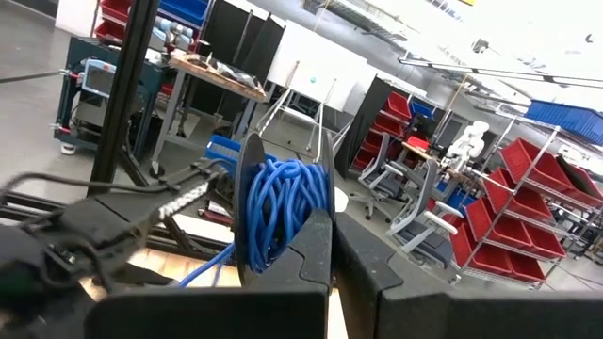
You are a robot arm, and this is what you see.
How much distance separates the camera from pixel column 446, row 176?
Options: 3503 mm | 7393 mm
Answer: 3503 mm
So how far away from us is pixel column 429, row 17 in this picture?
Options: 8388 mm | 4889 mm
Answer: 4889 mm
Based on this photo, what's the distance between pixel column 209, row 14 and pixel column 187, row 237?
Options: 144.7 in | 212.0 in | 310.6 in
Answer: 144.7 in
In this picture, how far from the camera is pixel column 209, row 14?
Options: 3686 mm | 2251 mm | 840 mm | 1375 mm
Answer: 3686 mm
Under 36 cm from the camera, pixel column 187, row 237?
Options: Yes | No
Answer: No
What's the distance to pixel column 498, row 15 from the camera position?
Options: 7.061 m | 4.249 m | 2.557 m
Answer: 4.249 m
